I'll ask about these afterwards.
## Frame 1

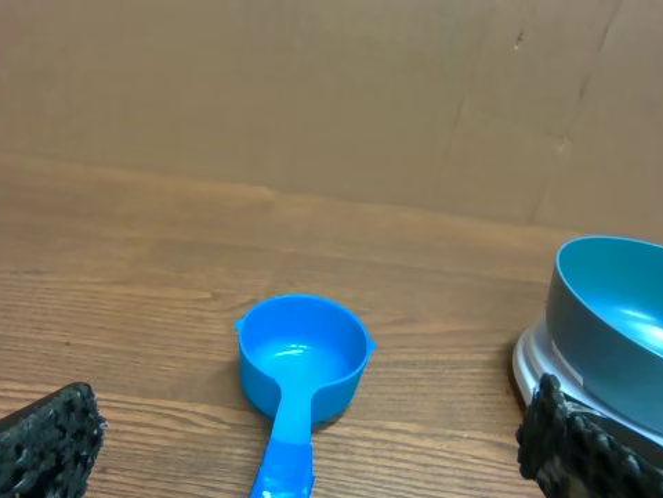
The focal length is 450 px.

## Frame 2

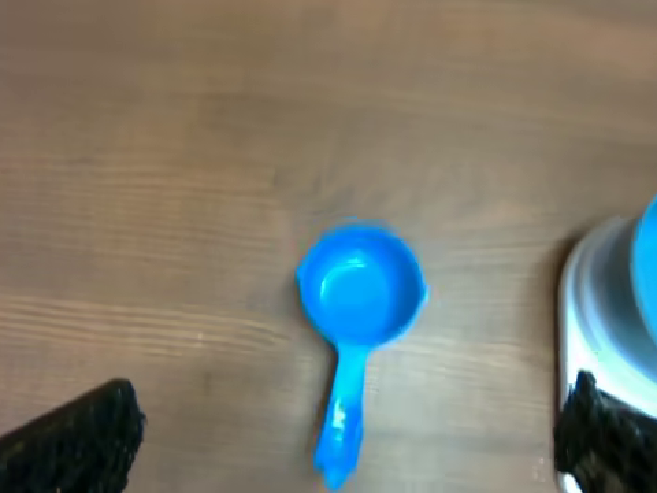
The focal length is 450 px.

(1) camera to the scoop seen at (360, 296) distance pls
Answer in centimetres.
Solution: 35.8 cm
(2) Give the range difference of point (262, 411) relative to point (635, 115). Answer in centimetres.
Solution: -9.4 cm
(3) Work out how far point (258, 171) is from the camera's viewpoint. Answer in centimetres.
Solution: 39.2 cm
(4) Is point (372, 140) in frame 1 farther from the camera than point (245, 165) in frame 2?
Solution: Yes
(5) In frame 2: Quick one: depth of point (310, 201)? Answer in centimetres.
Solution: 38.4 cm
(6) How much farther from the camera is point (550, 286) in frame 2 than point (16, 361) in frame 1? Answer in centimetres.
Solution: 6.9 cm
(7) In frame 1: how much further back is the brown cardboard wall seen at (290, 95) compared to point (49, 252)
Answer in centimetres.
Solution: 15.1 cm
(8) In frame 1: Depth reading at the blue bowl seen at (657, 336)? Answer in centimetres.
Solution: 36.7 cm
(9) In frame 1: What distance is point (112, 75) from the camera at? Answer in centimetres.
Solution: 54.7 cm
